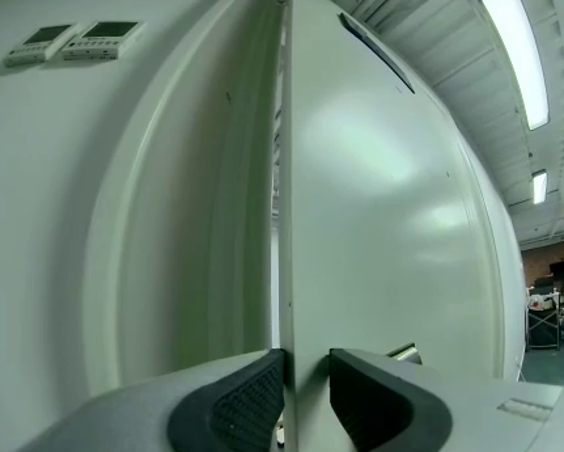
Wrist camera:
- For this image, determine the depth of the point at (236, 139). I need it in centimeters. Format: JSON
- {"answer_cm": 17.1}
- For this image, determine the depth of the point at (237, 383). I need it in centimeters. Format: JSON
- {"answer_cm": 6.1}
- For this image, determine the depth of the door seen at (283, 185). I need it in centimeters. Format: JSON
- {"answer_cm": 12.4}
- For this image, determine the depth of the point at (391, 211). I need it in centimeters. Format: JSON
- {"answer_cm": 16.3}
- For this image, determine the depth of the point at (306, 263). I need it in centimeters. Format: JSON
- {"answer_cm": 11.1}
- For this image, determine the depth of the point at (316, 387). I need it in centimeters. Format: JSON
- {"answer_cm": 9.0}
